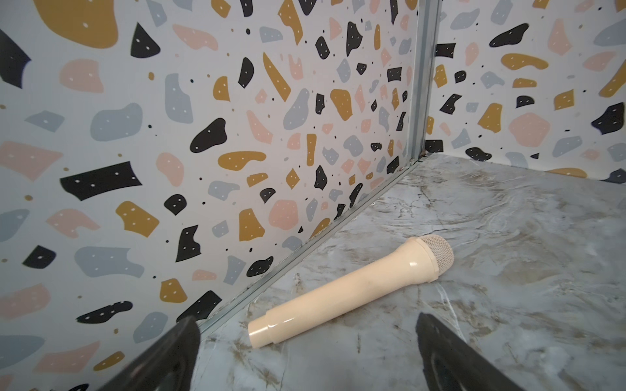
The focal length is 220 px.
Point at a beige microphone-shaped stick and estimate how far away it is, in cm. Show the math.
Pixel: (352, 291)
Edge pixels: (248, 328), (451, 247)
Size in pixels = sqrt((451 - 248)**2 + (328 - 247)**2) = 219 px
Real size ~ 22.8 cm
Distance from the camera = focal length * real size / size in pixels = 220 * 22.8 / 219 = 22.9 cm
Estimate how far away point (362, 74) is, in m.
0.394
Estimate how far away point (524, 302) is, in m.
0.223
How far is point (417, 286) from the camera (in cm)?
25.3
